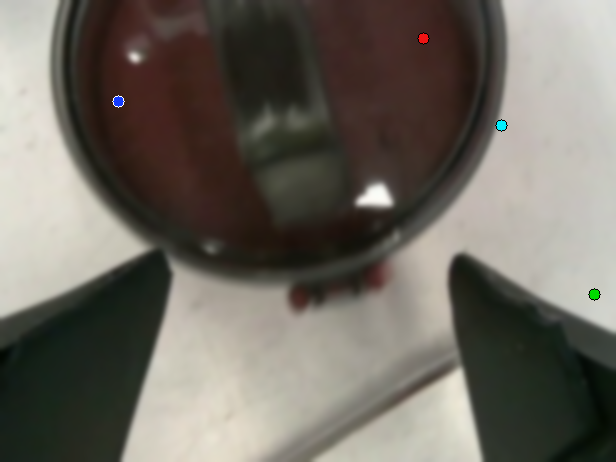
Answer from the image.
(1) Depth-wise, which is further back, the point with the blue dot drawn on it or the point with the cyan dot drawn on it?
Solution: The point with the cyan dot drawn on it.
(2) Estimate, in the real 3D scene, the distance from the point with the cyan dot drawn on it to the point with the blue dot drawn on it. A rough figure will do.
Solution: 22 cm.
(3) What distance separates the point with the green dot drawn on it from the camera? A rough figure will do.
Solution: 29 cm.
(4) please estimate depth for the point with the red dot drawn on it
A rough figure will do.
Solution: 15 cm.
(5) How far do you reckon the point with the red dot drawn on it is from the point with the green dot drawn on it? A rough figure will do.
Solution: 21 cm.
